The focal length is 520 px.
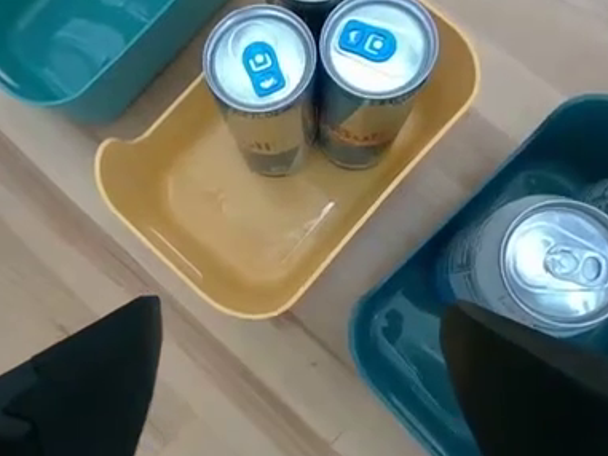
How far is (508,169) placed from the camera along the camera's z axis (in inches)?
13.16

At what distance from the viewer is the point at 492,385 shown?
9.1cm

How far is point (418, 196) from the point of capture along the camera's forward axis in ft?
1.19

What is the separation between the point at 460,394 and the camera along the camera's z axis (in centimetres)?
10.1

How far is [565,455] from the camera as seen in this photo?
0.07 m

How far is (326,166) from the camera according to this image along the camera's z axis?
0.36 meters

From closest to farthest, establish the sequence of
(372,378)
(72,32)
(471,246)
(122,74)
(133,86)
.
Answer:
(471,246)
(372,378)
(122,74)
(133,86)
(72,32)

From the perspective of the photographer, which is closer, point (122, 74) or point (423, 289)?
point (122, 74)

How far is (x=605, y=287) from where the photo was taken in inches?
9.11

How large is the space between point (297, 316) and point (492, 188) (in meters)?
0.15

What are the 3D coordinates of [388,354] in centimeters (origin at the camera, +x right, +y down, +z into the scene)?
(5.4, 8.3, 34.5)

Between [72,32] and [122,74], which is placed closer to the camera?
[122,74]

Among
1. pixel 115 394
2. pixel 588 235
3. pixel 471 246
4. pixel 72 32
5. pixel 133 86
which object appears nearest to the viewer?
pixel 115 394

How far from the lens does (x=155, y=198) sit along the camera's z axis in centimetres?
34.8

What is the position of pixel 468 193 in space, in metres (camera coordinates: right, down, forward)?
(0.110, -0.023, 0.362)

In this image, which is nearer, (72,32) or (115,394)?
(115,394)

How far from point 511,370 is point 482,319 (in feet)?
0.04

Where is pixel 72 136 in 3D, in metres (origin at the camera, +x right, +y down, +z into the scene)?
(-0.173, -0.069, 0.370)

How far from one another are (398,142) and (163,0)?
0.672ft

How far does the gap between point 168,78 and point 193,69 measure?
0.067 ft

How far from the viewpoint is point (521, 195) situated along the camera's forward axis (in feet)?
1.17

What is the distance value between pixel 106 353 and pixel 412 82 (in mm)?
192

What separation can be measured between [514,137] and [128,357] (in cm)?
34.2
